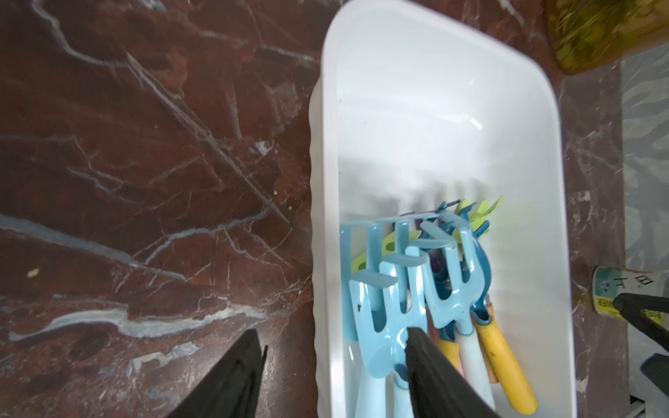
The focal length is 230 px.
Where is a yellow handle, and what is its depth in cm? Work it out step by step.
Position in the image: (507, 369)
Edges: (495, 373), (518, 362)
Span in the image = √((518 − 495)² + (373 − 362)²) = 25 px
Physical span ≈ 2.4 cm
Distance = focal length × physical span / span in the image = 230 × 2.4 / 25 = 22.1 cm
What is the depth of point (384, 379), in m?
0.165
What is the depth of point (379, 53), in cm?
18.0
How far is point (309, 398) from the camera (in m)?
0.183
